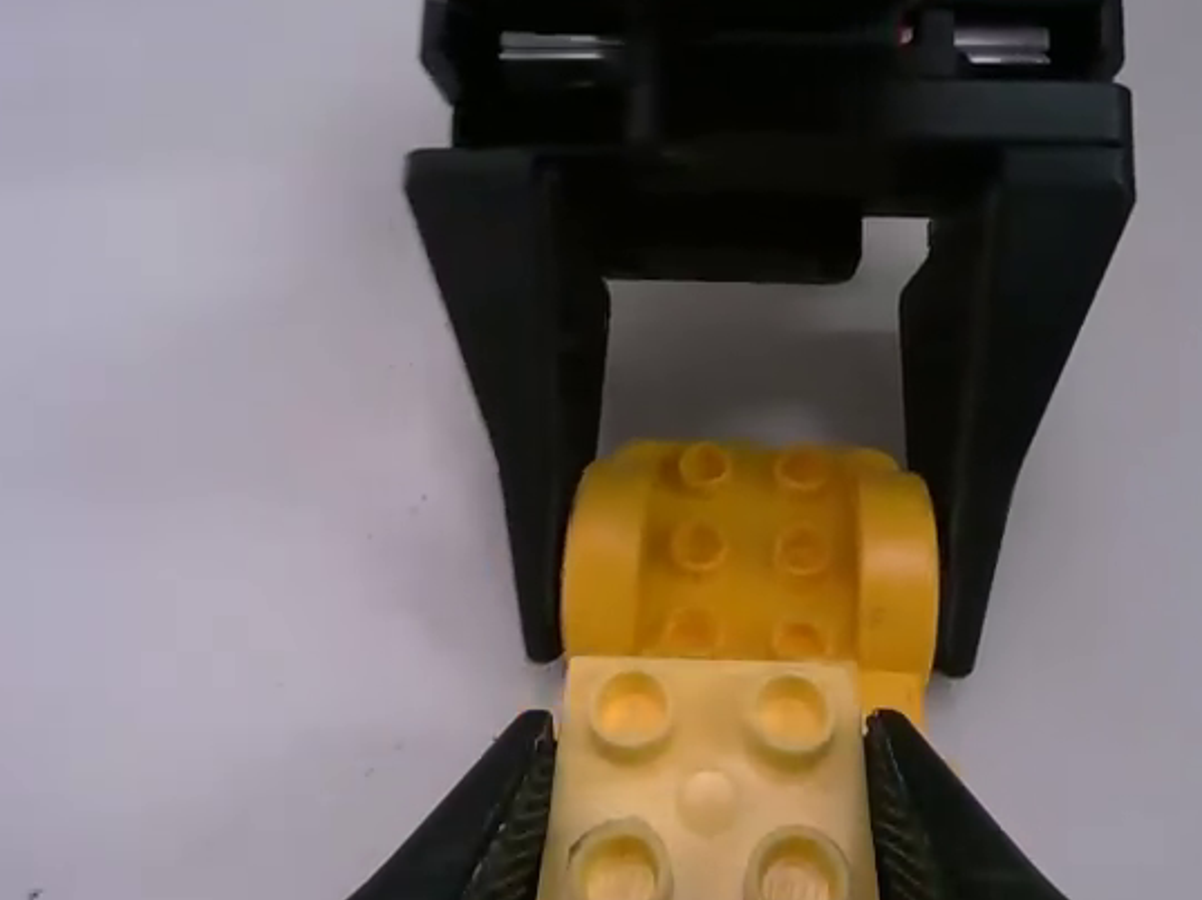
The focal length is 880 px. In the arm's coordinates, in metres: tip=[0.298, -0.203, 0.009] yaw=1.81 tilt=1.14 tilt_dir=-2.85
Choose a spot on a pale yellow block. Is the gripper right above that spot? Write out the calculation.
Pale yellow block: at (710, 804)
Spot straight below the gripper: (701, 762)
Error right in the picture ≈ 0.001 m
Error up in the picture ≈ -0.005 m
Picture right, in the arm's axes = (cos(yaw), sin(yaw)) = (cos(1.81), sin(1.81)) = (-0.237, 0.972)
Picture up, in the arm's axes = (-sin(yaw), cos(yaw)) = (-0.972, -0.237)
Move = error right * picture right + error up * picture up = 0.001 * (-0.237, 0.972) + (-0.005) * (-0.972, -0.237) = (0.005, 0.002) m
Target = tip + move = (0.298, -0.203) + (0.005, 0.002) = (0.303, -0.201) m
Length of the move = sqrt(0.005^2 + 0.002^2) = 0.005 m
Lined up (within 0.02 m)? 0.005 < 0.02, so yes
